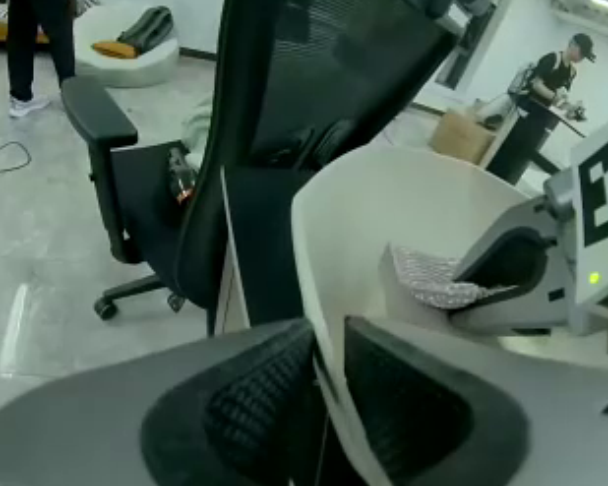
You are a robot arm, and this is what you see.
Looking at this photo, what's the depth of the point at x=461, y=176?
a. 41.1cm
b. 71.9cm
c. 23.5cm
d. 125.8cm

c

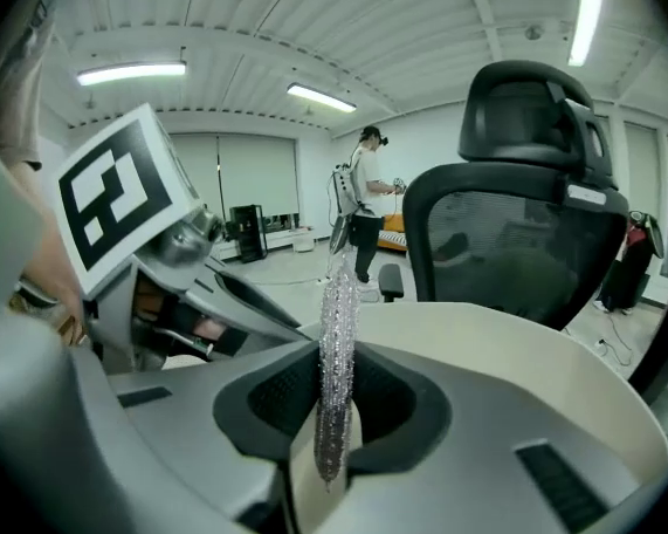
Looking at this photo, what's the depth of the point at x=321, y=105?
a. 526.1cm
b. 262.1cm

b

